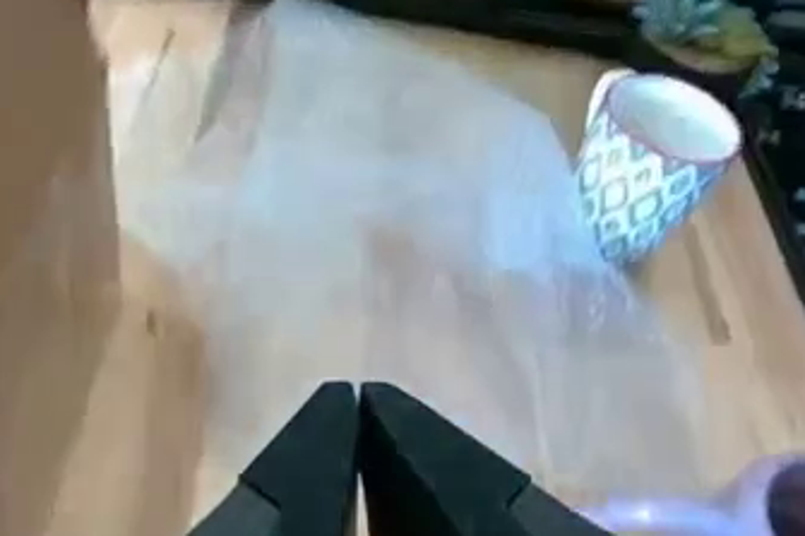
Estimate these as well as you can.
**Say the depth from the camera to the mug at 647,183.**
52.0 cm

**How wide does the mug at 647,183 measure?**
9.1 cm

